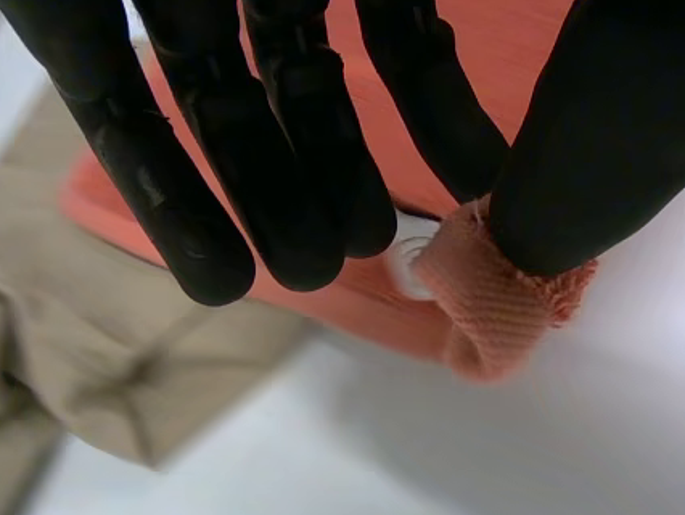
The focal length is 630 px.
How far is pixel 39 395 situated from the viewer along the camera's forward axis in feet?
1.081

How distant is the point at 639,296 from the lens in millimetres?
205

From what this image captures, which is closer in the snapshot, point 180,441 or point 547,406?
point 547,406

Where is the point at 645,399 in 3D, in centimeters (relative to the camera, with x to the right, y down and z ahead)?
(9.7, 4.5, 19.3)

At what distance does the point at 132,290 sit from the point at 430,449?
0.561 ft

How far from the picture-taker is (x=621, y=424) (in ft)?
0.637

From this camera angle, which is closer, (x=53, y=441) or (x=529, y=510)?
(x=529, y=510)

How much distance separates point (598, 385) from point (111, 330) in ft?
0.725

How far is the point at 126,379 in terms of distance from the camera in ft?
1.014

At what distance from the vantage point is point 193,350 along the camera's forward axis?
0.290 meters

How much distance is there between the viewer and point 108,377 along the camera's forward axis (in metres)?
0.301

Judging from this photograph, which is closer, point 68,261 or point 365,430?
point 365,430

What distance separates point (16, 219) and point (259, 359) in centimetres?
20.5

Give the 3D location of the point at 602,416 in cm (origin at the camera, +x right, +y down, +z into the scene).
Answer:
(8.4, 5.1, 19.8)

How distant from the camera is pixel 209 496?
10.48 inches

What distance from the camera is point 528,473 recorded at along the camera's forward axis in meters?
0.203

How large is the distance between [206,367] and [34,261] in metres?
0.139

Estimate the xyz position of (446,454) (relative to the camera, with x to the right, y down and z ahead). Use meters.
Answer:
(0.037, 0.070, 0.220)

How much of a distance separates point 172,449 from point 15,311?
0.316ft

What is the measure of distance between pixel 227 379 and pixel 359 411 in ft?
0.225

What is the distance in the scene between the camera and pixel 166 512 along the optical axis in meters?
0.275
